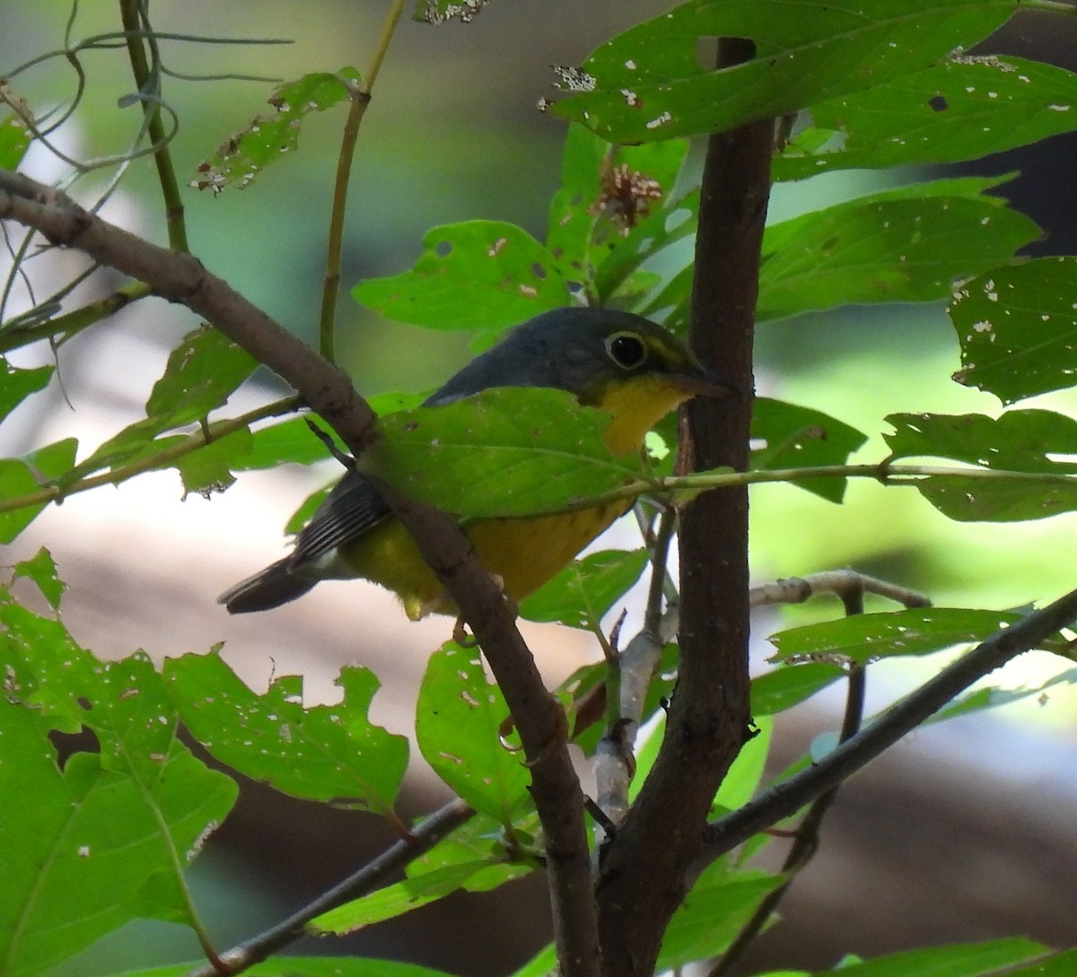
The estimate for the length of the leaf with holes seen at (470,279) is 4 cm.
Measured across, the leaf with holes seen at (470,279) comes to 2 cm.
The estimated depth of the leaf with holes seen at (470,279) from the camera is 40 cm.
